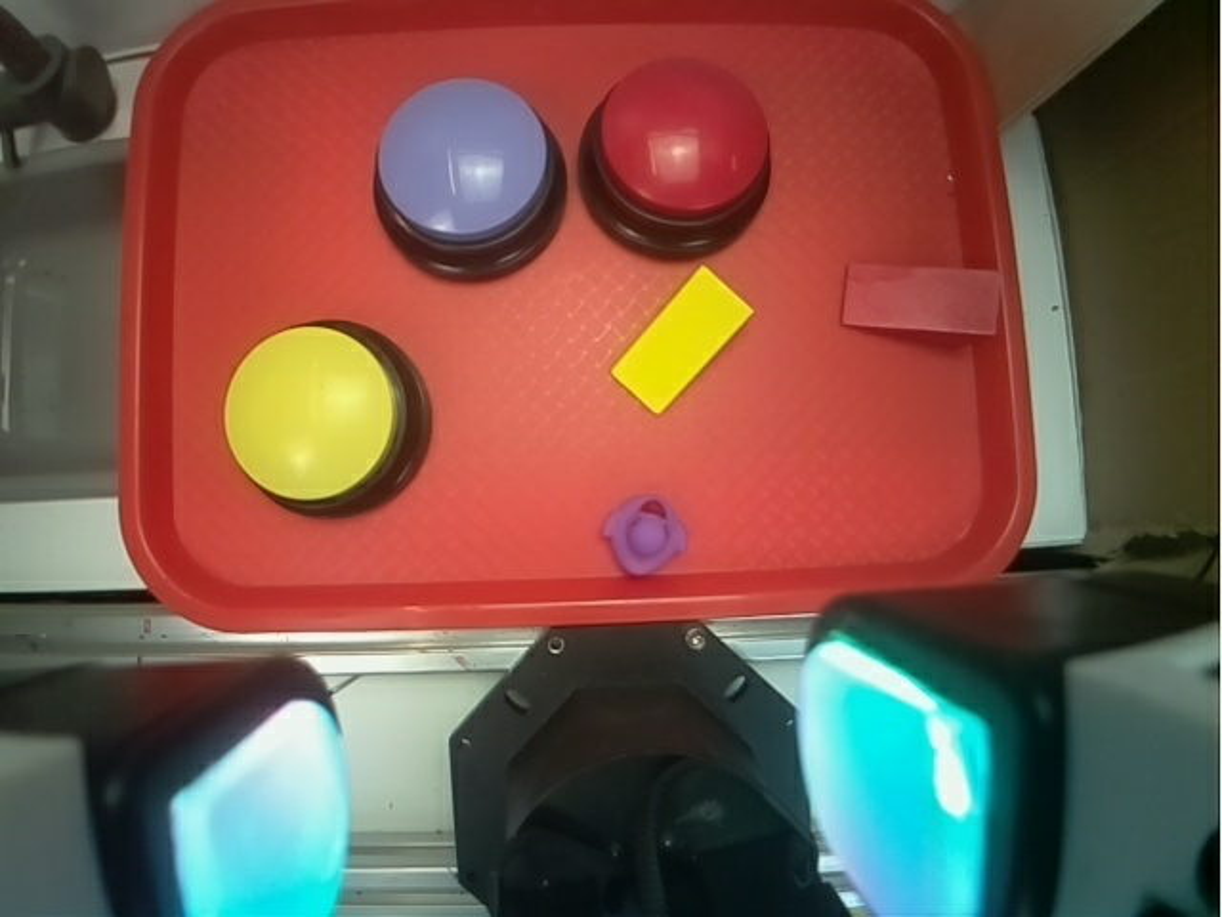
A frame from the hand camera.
Operator: How long is the small red wedge block? Report lengths in cm.
Robot: 6.8 centimetres
Operator: Give an estimate of the overall length of the yellow wedge. Report lengths in cm.
Robot: 6.2 centimetres
Operator: What is the distance between the yellow button located at x=314, y=415 and the blue-purple button located at x=466, y=165, measured point to point? Report lengths in cm.
Robot: 12.1 centimetres
